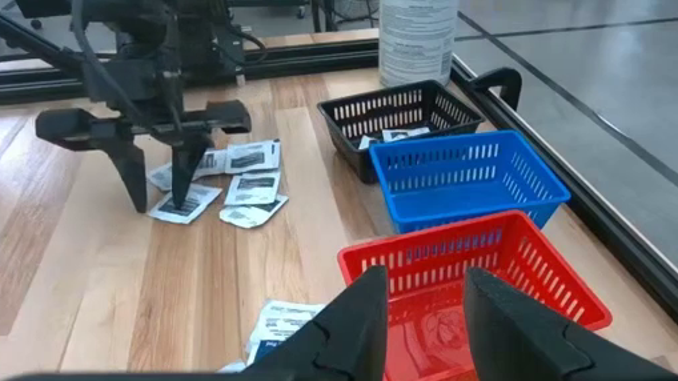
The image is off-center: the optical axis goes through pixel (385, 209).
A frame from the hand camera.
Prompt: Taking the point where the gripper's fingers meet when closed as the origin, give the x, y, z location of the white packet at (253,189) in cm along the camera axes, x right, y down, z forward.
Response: (-14.6, -3.7, 33.6)

